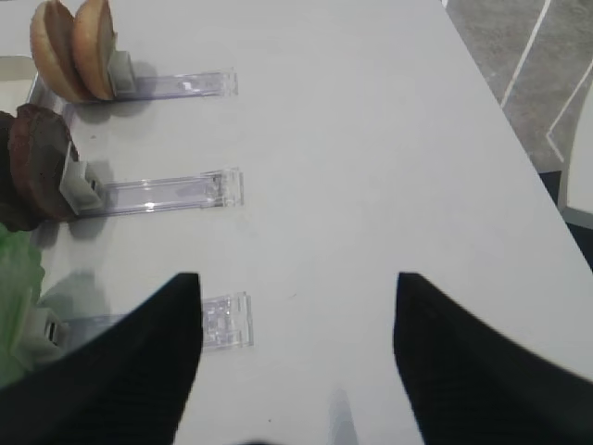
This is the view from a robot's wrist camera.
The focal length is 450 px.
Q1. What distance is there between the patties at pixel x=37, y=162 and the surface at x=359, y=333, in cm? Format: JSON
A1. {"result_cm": 23}

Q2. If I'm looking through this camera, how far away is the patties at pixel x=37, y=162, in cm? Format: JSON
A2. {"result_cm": 28}

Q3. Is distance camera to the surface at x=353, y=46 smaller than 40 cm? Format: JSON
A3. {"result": false}

